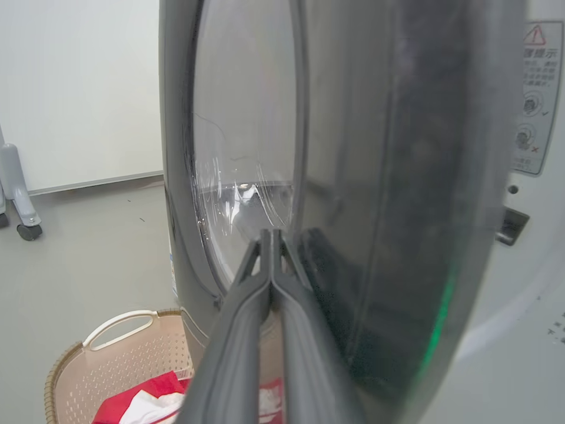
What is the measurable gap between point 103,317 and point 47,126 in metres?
0.59

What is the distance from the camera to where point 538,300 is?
6.02 inches

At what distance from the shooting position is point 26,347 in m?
0.47

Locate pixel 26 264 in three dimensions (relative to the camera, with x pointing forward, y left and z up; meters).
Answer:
(0.679, 0.663, -0.133)

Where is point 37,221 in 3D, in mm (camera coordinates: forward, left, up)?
(795, 728, -25)

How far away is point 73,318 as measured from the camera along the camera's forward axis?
554mm

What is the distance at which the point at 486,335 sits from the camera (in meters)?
0.17

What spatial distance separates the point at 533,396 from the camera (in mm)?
155

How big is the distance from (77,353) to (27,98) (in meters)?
0.76

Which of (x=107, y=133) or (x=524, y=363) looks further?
(x=107, y=133)

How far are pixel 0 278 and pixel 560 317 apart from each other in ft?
3.12

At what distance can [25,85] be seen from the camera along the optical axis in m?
0.73

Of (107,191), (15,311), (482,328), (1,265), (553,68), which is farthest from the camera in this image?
(107,191)

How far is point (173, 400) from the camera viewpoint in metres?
0.34

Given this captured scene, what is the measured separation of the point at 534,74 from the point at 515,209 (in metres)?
0.07

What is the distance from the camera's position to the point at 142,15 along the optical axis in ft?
2.84

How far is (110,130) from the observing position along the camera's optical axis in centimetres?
89.7

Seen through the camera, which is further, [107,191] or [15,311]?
[107,191]

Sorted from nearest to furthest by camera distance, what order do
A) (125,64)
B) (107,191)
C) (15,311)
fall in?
(15,311)
(125,64)
(107,191)

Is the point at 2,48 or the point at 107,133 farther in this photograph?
the point at 107,133

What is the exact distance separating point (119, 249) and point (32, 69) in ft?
1.74

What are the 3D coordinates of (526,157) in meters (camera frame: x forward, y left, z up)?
(0.159, -0.126, 0.028)

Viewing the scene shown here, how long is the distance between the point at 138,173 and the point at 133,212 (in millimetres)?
140
